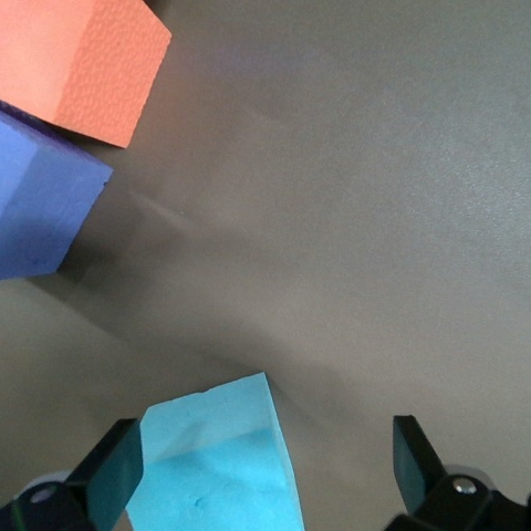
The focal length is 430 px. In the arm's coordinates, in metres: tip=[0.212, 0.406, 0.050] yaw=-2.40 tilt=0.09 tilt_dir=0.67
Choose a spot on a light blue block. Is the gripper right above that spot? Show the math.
Light blue block: at (219, 472)
Spot straight below the gripper: (268, 423)
Error right in the image ≈ -0.018 m
Error up in the image ≈ -0.016 m
Image right, in the arm's axes = (cos(yaw), sin(yaw)) = (cos(-2.40), sin(-2.40)) = (-0.737, -0.675)
Image up, in the arm's axes = (-sin(yaw), cos(yaw)) = (0.675, -0.737)
Move = error right × image right + error up × image up = -0.018 × (-0.737, -0.675) + (-0.016) × (0.675, -0.737) = (0.002, 0.024) m
Target = tip + move = (0.212, 0.406) + (0.002, 0.024) = (0.214, 0.430) m
Length of the move = √(0.002² + 0.024²) = 0.024 m
Lined up (within 0.02 m)? 0.024 ≥ 0.02, so no
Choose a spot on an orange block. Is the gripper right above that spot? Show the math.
Orange block: at (76, 63)
Spot straight below the gripper: (268, 423)
Error right in the image ≈ -0.065 m
Error up in the image ≈ 0.132 m
Image right, in the arm's axes = (cos(yaw), sin(yaw)) = (cos(-2.40), sin(-2.40)) = (-0.737, -0.675)
Image up, in the arm's axes = (-sin(yaw), cos(yaw)) = (0.675, -0.737)
Move = error right × image right + error up × image up = -0.065 × (-0.737, -0.675) + 0.132 × (0.675, -0.737) = (0.137, -0.053) m
Target = tip + move = (0.212, 0.406) + (0.137, -0.053) = (0.349, 0.353) m
Length of the move = √(0.137² + (-0.053)²) = 0.147 m
Lined up (within 0.02 m)? 0.147 ≥ 0.02, so no
